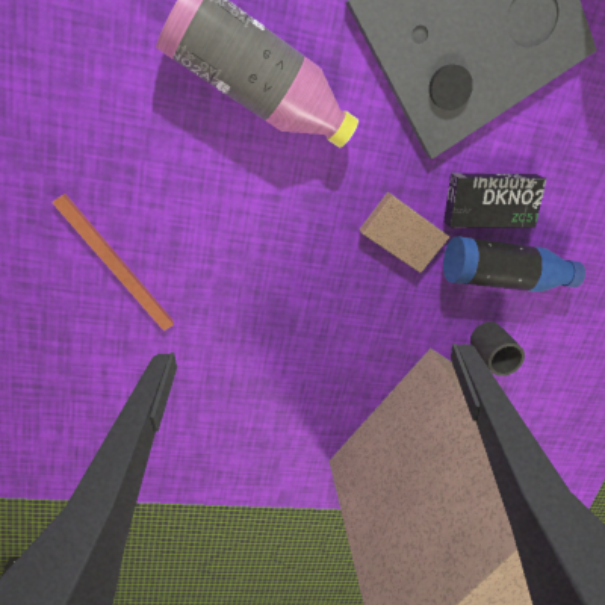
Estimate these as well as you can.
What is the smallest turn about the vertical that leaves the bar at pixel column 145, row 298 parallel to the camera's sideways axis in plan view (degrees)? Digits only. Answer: 59
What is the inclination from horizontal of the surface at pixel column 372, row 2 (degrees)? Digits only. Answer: 0
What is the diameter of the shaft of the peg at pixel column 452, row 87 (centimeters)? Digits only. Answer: 4
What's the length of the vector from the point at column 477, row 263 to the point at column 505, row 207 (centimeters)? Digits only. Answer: 7
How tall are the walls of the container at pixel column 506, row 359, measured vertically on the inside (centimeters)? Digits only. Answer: 5
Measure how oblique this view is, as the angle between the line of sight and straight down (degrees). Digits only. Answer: 28
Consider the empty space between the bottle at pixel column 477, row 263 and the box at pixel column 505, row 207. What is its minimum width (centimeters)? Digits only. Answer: 1
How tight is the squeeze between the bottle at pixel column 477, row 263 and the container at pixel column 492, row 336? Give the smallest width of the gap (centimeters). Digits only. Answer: 6
